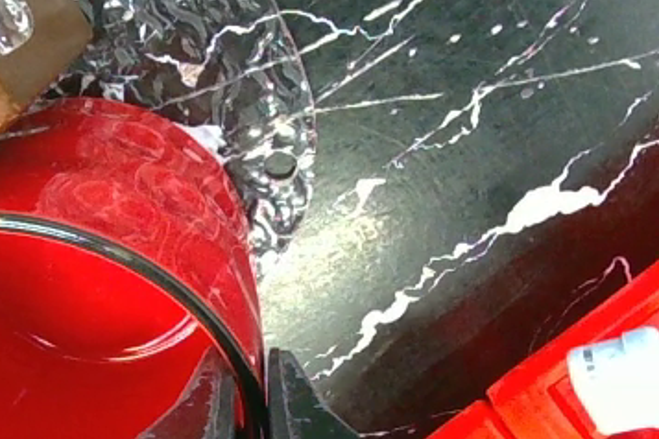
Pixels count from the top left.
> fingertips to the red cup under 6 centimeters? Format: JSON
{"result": false}
